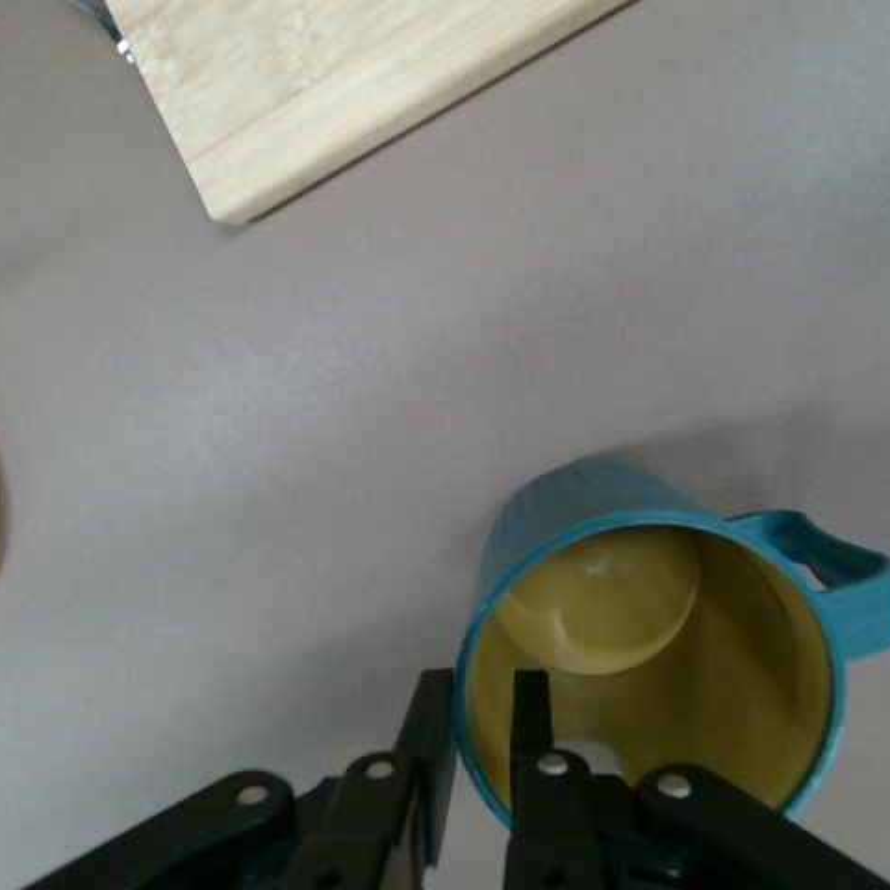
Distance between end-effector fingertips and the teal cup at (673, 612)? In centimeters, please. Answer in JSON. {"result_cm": 8.4}
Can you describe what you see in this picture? A black gripper is at the rim of a blue mug with a yellow inside, on a plain greyish surface with a pale wooden board near the top.
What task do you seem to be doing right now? Grasping a mug by its rim
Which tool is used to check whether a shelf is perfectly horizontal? A spirit level
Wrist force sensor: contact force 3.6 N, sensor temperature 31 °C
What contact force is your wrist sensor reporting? The contact force is 3.6 N.
